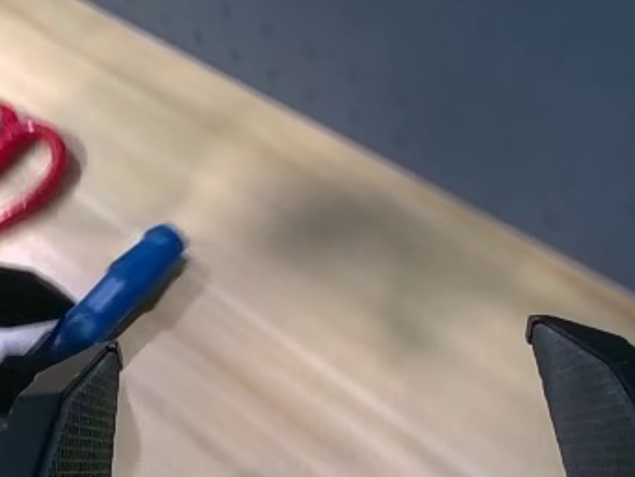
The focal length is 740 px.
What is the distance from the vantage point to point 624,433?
9.3 centimetres

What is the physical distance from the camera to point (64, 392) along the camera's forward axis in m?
0.100

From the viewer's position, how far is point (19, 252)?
1.082 feet

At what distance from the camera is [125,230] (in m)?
0.336

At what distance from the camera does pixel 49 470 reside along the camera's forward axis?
3.38 inches

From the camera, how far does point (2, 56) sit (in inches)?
16.33

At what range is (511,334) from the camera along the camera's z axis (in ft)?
0.967

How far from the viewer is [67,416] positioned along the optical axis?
0.096 meters

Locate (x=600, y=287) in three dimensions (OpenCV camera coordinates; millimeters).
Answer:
(119, 21, 314)

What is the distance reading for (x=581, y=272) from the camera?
31.9cm
